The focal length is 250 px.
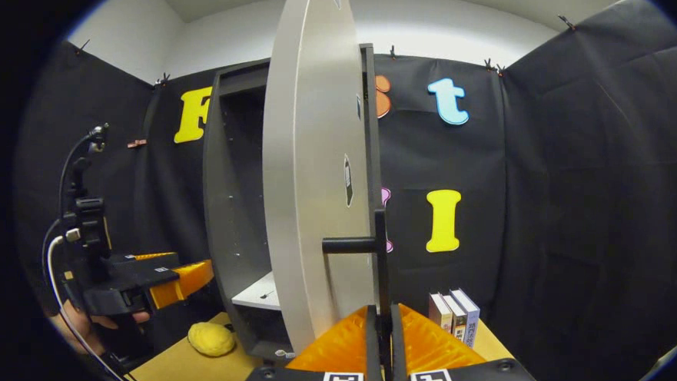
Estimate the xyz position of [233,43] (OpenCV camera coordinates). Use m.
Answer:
(-0.616, -0.908, 1.049)

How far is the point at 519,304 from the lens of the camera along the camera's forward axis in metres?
0.765

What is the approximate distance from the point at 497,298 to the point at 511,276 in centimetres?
17.0

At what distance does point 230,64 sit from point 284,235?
1.335m

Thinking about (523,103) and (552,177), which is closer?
(552,177)

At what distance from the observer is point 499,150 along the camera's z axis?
960 millimetres

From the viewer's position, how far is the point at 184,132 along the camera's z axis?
948 mm

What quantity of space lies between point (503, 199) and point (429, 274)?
52.7cm

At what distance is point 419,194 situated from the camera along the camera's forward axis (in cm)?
98.5

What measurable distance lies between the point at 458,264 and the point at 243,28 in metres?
1.816

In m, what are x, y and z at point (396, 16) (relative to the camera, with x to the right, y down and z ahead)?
(0.280, -1.134, 1.050)

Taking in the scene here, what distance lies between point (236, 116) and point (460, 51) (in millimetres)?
1229

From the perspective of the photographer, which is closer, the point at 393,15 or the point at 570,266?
the point at 570,266

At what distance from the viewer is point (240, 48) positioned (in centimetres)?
105.3

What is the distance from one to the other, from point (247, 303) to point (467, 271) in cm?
94.1

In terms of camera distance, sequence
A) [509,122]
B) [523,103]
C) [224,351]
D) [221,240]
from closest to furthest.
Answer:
[221,240] → [224,351] → [523,103] → [509,122]

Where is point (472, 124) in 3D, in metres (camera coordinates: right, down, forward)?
(0.601, -0.354, 0.970)

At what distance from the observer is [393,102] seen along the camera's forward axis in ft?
3.254

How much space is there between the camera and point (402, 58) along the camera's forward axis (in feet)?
3.330

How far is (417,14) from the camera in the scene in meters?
1.055

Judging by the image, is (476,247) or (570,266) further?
(476,247)

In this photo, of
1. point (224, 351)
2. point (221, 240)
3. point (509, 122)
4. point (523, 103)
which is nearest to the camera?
point (221, 240)

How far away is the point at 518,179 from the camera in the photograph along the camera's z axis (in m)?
0.867
